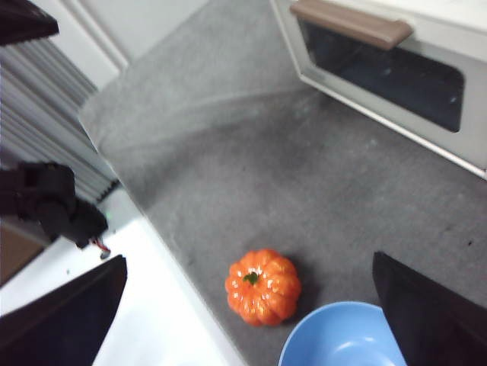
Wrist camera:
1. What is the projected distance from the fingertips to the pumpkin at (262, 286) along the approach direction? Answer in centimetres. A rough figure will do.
About 19cm
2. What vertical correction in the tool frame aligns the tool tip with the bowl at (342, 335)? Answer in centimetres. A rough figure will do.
19cm down
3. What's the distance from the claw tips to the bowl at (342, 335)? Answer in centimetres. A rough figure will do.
About 26cm
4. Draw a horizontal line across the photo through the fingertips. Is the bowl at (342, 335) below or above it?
Below
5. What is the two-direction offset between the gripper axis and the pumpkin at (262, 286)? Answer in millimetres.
13mm right / 159mm down
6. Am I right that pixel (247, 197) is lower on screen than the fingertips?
No
